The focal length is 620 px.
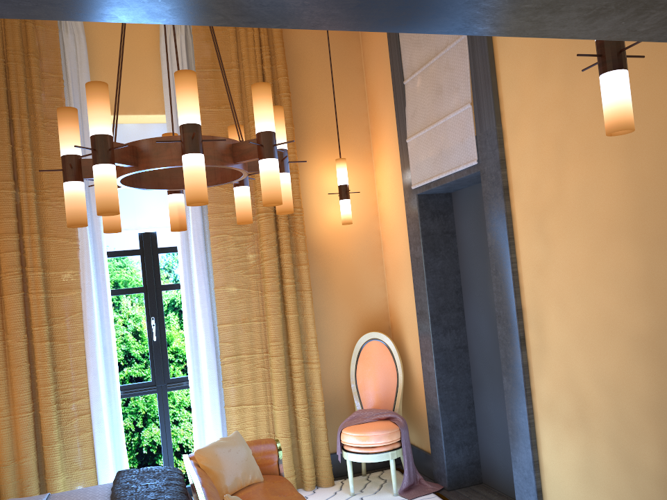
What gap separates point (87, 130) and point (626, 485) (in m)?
4.06

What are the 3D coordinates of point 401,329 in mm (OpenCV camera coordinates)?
(557, 649, 5030)

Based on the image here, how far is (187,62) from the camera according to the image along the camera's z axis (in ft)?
15.7

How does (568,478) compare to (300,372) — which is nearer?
(568,478)

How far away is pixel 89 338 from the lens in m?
4.33

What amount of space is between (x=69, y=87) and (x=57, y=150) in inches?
19.0

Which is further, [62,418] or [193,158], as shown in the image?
[62,418]

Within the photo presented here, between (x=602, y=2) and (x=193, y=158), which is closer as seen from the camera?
(x=602, y=2)

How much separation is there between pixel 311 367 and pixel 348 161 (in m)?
1.75

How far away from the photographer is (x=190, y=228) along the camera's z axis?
4654mm

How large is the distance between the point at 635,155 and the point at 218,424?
335cm

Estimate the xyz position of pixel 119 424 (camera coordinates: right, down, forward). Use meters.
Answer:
(-1.54, 1.25, 4.41)

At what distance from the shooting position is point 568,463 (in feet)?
10.4

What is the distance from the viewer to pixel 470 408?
4505 millimetres

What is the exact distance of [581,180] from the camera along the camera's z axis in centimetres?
295

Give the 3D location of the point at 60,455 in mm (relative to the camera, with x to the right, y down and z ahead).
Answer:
(-1872, 1410, 4195)

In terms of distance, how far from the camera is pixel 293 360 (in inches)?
186

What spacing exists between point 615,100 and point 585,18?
74 cm

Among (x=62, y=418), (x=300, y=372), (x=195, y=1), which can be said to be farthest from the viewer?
(x=300, y=372)

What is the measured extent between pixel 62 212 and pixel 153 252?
0.79m

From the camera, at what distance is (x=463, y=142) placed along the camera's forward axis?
12.5 ft

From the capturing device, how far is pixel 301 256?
4.83 meters

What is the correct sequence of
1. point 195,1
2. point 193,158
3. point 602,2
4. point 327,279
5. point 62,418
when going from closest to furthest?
point 195,1
point 602,2
point 193,158
point 62,418
point 327,279
